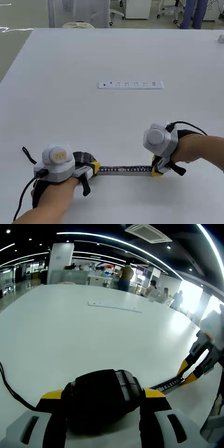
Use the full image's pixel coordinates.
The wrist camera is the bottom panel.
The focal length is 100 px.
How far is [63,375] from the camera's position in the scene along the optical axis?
147mm

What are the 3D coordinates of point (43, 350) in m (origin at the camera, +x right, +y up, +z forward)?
(-0.145, -0.028, 0.173)

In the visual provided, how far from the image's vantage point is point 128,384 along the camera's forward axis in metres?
0.080

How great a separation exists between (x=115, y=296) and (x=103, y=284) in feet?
11.110

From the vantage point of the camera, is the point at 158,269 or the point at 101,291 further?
the point at 158,269

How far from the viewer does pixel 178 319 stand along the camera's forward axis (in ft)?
2.534

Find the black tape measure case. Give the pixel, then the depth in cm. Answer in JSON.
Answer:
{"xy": [103, 399], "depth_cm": 6.6}

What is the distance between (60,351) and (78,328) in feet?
0.314

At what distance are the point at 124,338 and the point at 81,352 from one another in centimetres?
13.3

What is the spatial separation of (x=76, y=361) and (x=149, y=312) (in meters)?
0.549

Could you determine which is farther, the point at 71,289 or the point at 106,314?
the point at 71,289

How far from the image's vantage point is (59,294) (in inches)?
19.16

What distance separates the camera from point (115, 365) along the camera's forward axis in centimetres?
19.5

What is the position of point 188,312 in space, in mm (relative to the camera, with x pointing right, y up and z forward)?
(3568, 1138, 3517)

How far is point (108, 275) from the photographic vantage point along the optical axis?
4031 mm

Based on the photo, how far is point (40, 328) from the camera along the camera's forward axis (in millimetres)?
223

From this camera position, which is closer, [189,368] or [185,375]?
[189,368]

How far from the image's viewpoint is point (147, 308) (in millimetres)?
651
